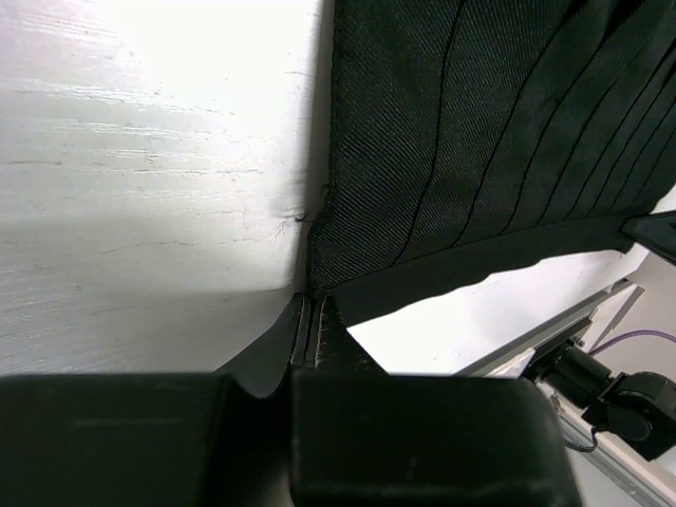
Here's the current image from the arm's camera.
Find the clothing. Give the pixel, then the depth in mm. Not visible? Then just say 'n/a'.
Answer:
(x=475, y=137), 166 millimeters
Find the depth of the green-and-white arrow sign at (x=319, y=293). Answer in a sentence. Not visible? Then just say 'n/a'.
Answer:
n/a
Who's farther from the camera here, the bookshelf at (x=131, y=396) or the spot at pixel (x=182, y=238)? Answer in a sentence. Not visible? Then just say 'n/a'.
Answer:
n/a
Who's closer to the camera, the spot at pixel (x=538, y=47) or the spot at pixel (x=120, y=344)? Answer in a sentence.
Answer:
In this photo, of the spot at pixel (x=538, y=47) and the spot at pixel (x=120, y=344), the one closer to the camera is the spot at pixel (x=120, y=344).
